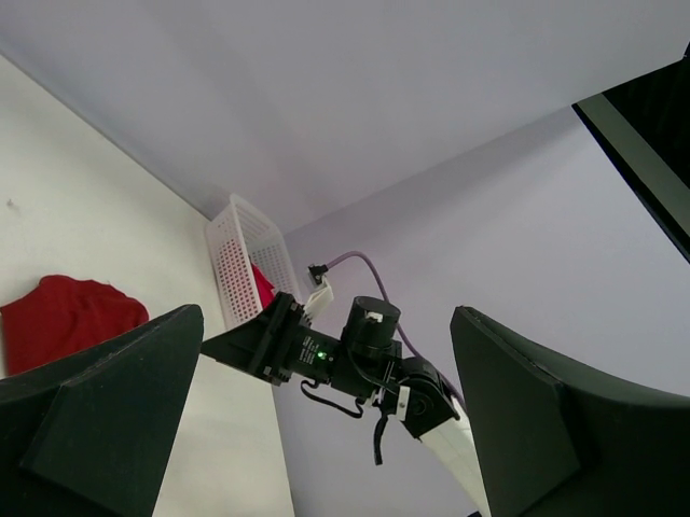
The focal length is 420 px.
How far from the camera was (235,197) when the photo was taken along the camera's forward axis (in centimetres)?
99.3

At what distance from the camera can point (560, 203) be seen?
3.321 ft

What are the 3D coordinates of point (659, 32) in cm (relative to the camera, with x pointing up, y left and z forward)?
(55.2, -75.7, 99.1)

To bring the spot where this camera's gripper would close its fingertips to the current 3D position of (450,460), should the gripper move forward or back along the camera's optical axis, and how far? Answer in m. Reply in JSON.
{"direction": "forward", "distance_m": 0.323}

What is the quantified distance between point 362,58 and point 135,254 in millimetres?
566

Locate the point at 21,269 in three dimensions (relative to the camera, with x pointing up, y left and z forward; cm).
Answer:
(-0.5, 38.0, 49.5)

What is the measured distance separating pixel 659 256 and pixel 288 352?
855mm

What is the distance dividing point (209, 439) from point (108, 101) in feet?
2.051

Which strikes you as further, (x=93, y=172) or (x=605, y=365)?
(x=605, y=365)

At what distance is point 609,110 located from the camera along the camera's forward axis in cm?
324.4

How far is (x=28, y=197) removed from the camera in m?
0.548

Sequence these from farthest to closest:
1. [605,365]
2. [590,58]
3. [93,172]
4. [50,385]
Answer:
[590,58], [605,365], [93,172], [50,385]

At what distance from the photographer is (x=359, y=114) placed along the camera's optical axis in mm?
947

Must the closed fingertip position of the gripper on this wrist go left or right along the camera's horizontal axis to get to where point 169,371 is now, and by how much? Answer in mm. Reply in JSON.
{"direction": "left", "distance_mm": 44}

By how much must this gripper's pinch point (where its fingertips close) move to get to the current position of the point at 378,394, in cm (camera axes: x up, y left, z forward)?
(-13.1, -5.0, 33.1)

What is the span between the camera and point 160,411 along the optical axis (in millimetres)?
115

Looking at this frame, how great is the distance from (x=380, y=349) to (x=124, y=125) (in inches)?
26.72

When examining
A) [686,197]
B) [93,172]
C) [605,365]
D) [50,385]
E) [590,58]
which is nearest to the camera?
[50,385]

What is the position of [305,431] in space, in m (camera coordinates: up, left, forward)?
(-0.387, 0.081, 0.977)

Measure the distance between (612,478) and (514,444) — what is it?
3.3 cm

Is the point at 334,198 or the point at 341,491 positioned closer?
the point at 341,491

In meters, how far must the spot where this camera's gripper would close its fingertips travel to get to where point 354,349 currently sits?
0.333

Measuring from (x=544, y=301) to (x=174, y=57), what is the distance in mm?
886

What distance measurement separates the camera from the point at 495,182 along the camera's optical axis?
1.090 metres

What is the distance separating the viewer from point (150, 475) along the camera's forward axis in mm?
109

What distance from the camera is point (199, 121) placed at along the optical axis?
0.848 metres
